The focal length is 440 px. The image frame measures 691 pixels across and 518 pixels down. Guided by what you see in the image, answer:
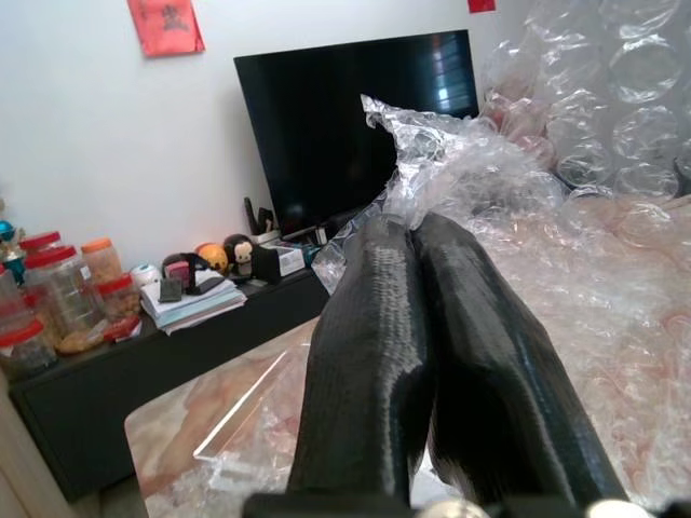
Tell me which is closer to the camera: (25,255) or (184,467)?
(184,467)

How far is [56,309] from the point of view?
3.445 ft

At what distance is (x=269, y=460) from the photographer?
0.350 metres

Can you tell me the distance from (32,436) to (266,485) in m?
0.916

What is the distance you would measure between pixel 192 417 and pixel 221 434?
59 millimetres

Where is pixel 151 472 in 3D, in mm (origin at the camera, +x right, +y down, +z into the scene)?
(-168, 189, 379)

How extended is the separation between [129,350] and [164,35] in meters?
0.923

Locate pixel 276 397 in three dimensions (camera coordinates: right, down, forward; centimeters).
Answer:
(-6.7, 14.2, 43.3)

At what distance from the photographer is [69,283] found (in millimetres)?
1046

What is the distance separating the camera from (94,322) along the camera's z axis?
42.82 inches

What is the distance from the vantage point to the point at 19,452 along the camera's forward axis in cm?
88.5

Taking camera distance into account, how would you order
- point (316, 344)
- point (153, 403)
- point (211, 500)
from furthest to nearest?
point (153, 403)
point (211, 500)
point (316, 344)

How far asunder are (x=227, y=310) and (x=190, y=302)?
0.295 ft

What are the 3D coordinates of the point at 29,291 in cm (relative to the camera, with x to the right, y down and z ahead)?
(-75.6, 8.9, 104.6)

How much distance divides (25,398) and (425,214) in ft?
3.793

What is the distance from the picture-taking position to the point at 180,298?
1.095 meters

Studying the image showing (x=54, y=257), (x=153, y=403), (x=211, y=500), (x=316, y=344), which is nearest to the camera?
(x=316, y=344)

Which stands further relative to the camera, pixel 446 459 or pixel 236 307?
pixel 236 307

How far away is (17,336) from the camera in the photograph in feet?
3.213

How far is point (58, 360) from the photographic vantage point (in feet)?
3.378

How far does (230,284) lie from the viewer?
3.694ft

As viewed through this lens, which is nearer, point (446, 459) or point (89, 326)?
point (446, 459)

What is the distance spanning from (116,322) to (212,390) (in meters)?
0.773
